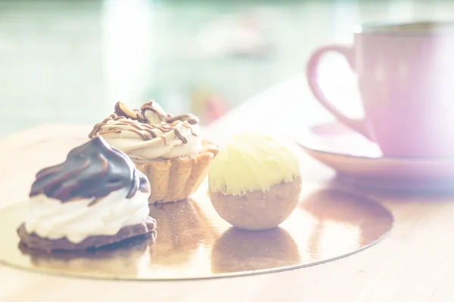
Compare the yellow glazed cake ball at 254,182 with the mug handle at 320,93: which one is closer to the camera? yellow glazed cake ball
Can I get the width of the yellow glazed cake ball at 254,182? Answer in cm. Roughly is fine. 4
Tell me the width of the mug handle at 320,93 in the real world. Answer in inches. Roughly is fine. 1
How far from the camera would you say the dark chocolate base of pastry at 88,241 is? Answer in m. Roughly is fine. 0.47
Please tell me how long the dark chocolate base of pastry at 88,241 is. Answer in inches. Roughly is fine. 2
